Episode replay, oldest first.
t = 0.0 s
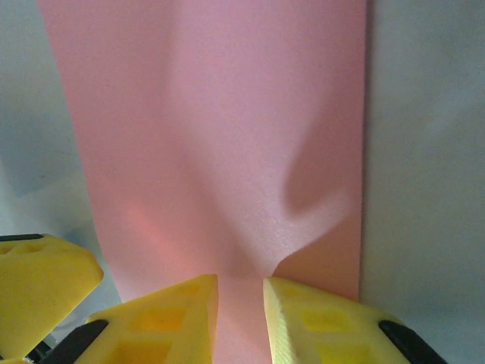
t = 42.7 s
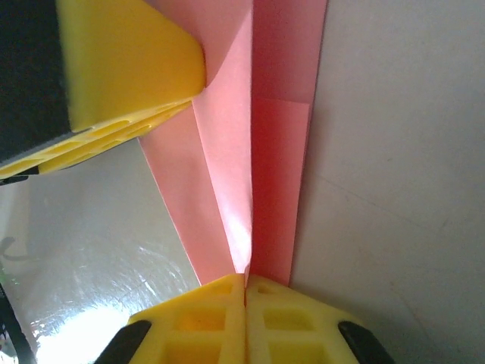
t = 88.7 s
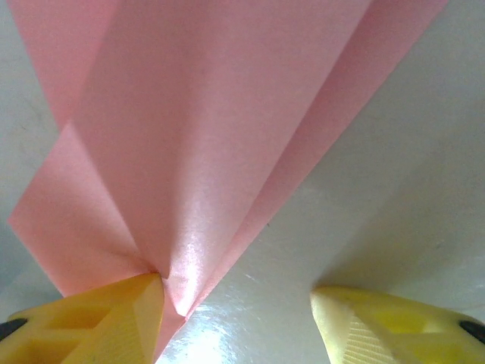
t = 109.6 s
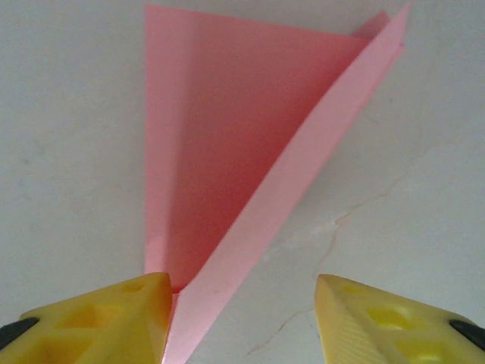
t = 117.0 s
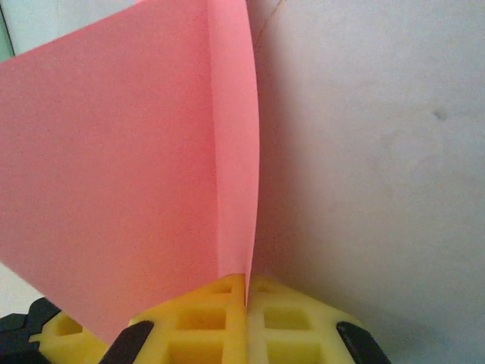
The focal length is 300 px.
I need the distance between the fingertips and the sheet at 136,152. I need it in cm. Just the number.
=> 5.6
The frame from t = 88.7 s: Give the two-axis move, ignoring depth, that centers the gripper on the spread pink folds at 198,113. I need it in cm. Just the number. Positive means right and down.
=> [-1.0, -5.7]
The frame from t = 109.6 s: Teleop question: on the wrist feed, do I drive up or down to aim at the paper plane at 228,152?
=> up
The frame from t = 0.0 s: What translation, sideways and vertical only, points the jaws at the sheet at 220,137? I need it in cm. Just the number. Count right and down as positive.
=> [-0.6, -4.8]
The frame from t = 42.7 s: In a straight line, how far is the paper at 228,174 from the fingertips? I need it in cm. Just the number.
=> 3.6
